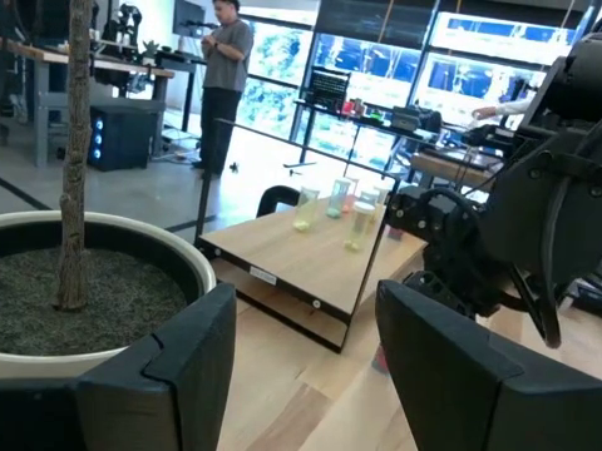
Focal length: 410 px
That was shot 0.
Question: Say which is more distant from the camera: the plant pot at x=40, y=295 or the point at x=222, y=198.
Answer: The point at x=222, y=198.

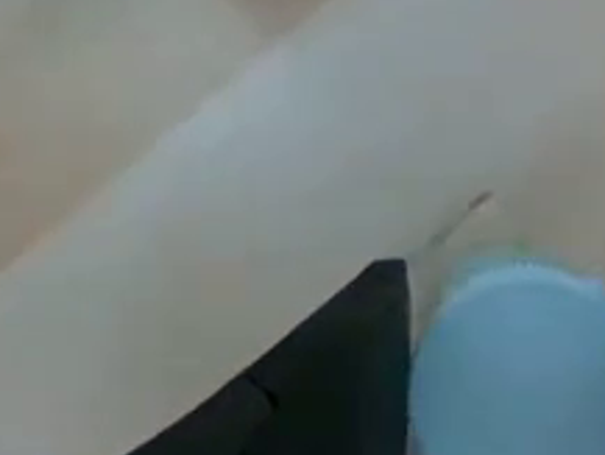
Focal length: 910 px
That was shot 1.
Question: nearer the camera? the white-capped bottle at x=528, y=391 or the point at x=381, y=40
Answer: The white-capped bottle at x=528, y=391.

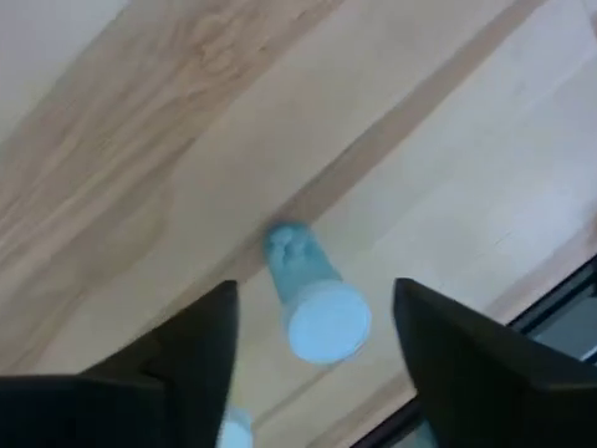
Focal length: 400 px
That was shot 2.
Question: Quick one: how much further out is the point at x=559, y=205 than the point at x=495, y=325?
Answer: 0.13 metres.

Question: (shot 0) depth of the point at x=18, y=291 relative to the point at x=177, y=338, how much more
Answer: 0.11 metres.

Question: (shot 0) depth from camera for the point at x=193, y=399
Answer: 0.07 metres.

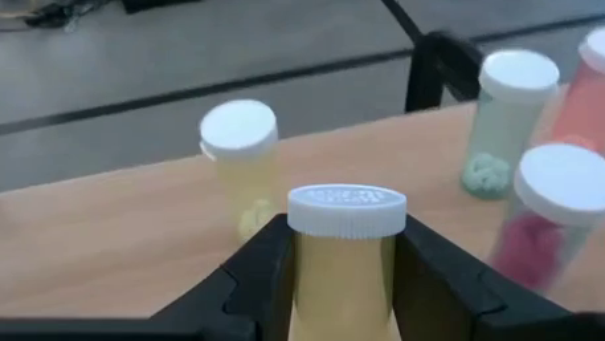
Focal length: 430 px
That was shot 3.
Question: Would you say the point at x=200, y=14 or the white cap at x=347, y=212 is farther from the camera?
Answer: The point at x=200, y=14.

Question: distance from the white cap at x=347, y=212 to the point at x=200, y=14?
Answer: 2.37 metres.

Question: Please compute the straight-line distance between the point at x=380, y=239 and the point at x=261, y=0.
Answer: 2.42 metres.

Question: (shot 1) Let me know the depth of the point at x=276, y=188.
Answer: 0.16 metres.

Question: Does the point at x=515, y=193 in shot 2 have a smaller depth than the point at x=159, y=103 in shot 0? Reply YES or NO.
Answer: YES.

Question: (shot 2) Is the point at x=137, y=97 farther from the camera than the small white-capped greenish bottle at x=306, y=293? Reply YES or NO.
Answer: YES.

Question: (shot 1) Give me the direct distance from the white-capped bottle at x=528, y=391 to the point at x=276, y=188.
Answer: 0.08 metres.

